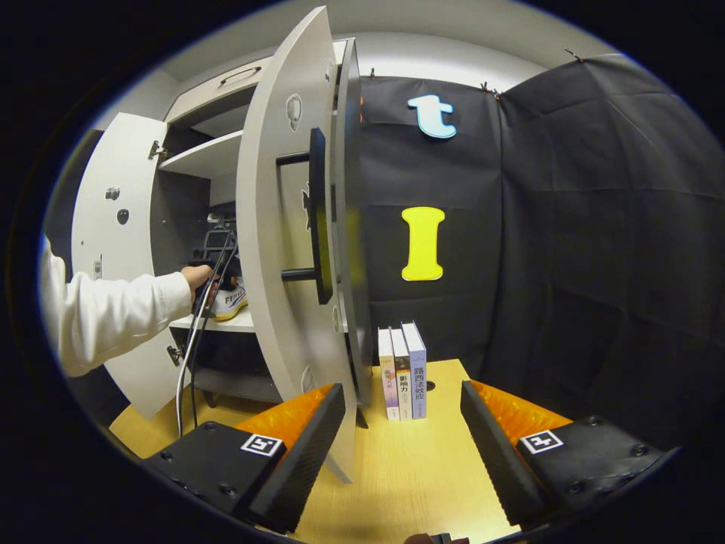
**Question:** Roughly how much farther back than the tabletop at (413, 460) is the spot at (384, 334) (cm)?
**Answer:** About 25.8 cm

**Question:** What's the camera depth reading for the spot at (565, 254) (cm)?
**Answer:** About 57.2 cm

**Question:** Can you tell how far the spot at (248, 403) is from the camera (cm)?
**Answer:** About 57.6 cm

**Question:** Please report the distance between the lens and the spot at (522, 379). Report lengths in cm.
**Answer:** About 74.3 cm

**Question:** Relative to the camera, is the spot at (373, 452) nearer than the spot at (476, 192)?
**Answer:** Yep

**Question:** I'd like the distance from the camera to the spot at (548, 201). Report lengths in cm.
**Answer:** About 61.8 cm

